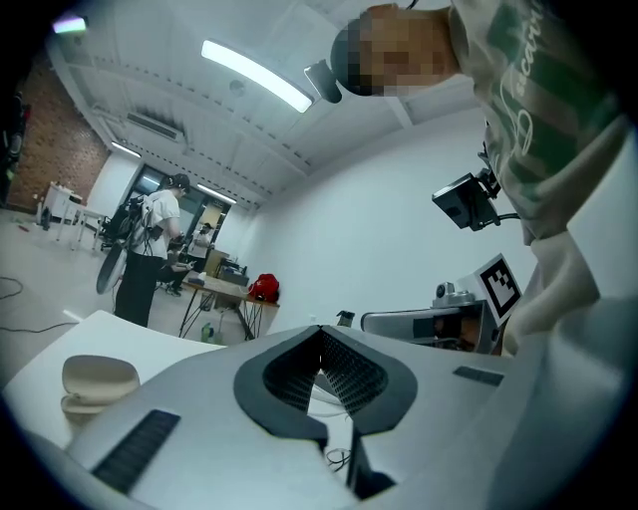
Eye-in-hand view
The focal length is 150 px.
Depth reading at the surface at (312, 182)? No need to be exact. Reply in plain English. Maybe 2.3 m.
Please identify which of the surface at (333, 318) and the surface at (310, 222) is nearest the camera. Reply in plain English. The surface at (333, 318) is closer to the camera.
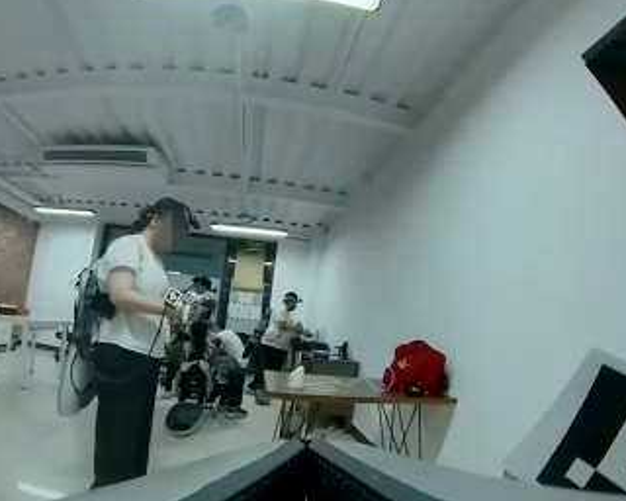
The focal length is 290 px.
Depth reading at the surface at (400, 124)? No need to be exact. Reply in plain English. Maybe 2.5 m.
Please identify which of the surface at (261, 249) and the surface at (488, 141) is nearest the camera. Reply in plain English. The surface at (488, 141) is closer to the camera.
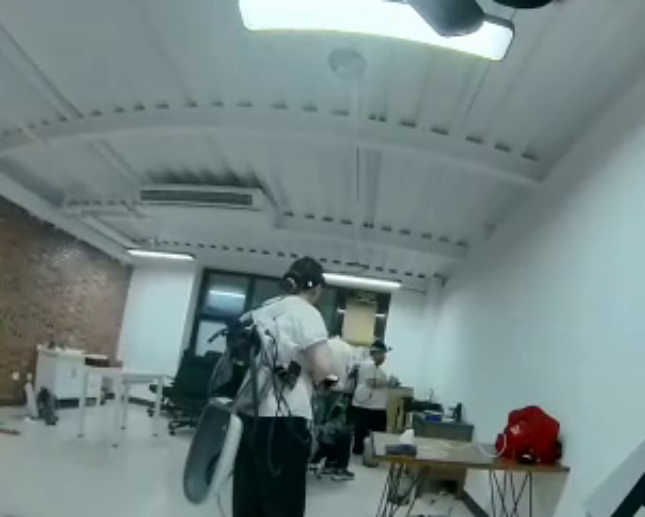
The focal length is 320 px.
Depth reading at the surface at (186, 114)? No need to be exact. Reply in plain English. Maybe 2.8 m.
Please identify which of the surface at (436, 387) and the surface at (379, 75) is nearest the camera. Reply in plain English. The surface at (379, 75) is closer to the camera.
